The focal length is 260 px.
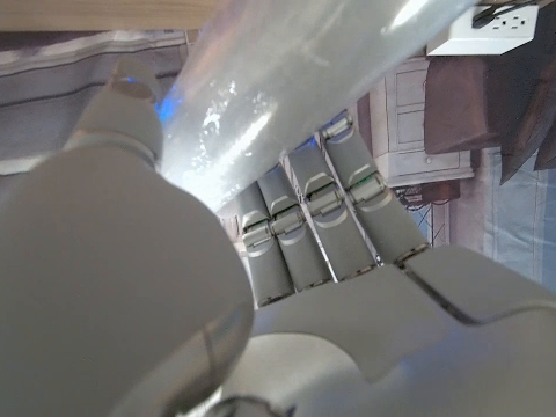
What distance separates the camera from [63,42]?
0.49 meters

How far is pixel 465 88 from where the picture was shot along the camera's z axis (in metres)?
0.52

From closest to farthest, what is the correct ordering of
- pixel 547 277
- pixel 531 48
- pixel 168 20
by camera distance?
pixel 168 20
pixel 531 48
pixel 547 277

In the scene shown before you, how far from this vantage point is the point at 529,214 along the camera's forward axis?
56.0 cm

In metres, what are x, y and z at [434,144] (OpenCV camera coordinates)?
(0.321, -0.120, 0.529)

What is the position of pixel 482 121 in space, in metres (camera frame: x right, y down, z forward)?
(0.417, -0.163, 0.528)

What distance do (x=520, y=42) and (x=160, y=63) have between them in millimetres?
640

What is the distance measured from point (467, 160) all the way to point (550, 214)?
0.751 feet

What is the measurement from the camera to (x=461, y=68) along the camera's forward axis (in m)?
0.51

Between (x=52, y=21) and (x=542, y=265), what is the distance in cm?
106.0

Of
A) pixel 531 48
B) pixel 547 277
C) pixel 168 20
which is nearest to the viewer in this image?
pixel 168 20

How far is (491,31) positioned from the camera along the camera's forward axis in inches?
17.07

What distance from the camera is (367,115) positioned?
1.709 ft

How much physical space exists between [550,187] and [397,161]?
0.34 meters

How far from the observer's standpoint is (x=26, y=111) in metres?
0.53

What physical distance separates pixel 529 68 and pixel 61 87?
921mm

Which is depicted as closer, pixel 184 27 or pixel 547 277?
pixel 184 27

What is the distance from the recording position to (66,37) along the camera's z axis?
492mm

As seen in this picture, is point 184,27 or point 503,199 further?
point 503,199

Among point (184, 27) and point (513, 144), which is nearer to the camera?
point (184, 27)

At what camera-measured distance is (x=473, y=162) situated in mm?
540

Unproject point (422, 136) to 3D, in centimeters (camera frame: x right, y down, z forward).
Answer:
(29.3, -13.4, 52.6)
